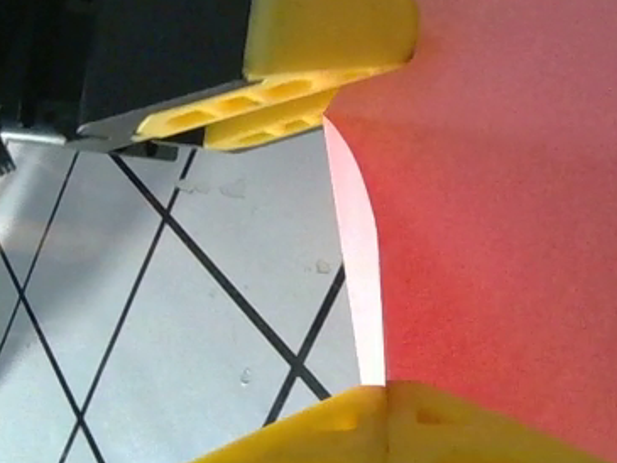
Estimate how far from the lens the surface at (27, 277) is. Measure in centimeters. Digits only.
38
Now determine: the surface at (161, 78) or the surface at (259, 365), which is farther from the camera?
surface at (259, 365)
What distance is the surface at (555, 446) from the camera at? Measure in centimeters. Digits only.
7
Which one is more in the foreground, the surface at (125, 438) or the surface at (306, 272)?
surface at (306, 272)
